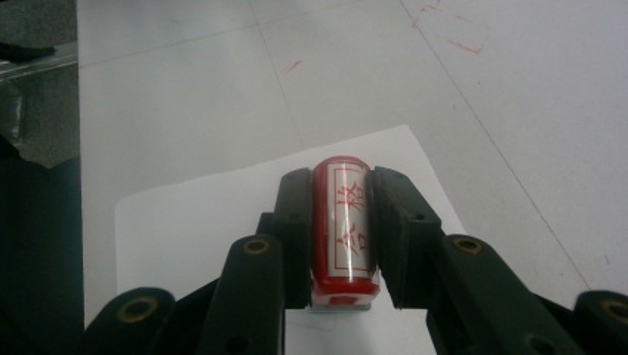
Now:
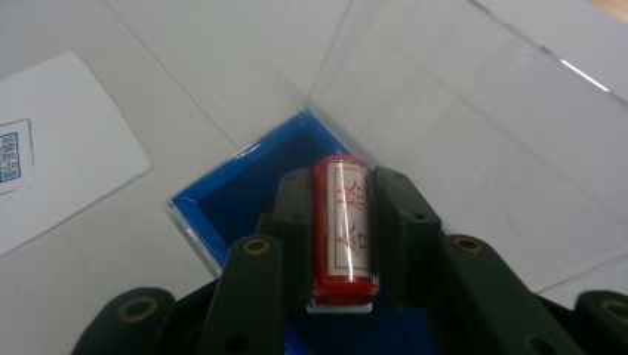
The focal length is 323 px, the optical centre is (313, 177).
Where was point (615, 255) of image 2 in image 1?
out of view
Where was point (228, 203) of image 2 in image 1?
out of view
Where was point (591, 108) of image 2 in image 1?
out of view
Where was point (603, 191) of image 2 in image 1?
out of view
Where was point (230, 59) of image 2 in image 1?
[610, 196]
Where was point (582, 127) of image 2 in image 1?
out of view
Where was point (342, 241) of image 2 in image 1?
moved
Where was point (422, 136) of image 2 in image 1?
out of view
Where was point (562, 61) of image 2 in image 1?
out of view
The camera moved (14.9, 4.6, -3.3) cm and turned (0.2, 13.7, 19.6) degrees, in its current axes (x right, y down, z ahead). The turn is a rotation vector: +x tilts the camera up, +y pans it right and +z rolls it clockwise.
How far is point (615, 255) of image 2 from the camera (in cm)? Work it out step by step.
In image 1: out of view, so can't triangulate
Depth ~ 16.9 cm
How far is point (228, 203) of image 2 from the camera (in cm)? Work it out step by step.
In image 1: out of view, so can't triangulate
Depth ~ 15.1 cm
